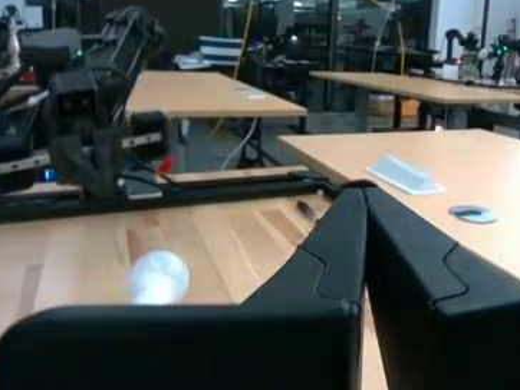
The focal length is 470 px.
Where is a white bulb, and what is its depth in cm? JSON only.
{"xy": [161, 277], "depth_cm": 44.6}
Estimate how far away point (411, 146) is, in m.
1.254
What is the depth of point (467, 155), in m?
1.196
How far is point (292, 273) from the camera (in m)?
0.067
